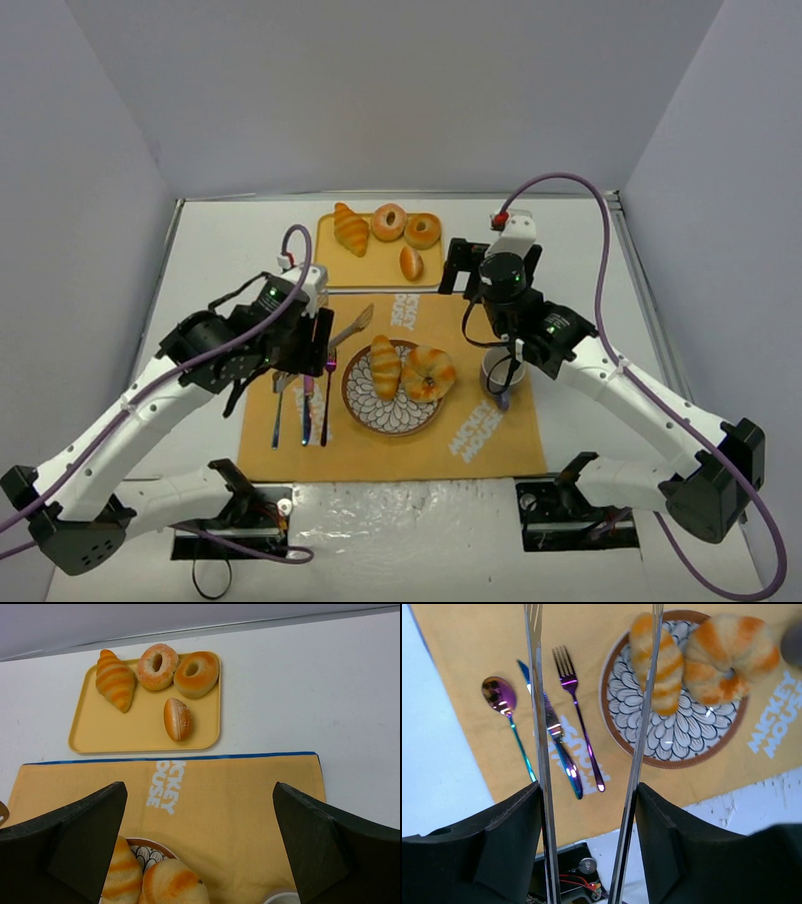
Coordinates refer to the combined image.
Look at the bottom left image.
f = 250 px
Q: How far does the TCP still need to travel forward to reach the level of the placemat @ (250, 810)? A rough figure will do. Reply in plain English.
A: Counting only the direction the gripper points, the placemat @ (250, 810) is ahead of the jaw tips by 102 millimeters.
Q: For alignment with the placemat @ (250, 810), would you move the gripper left or right? Reply in plain English.
A: With the gripper as reference, the placemat @ (250, 810) sits to the right.
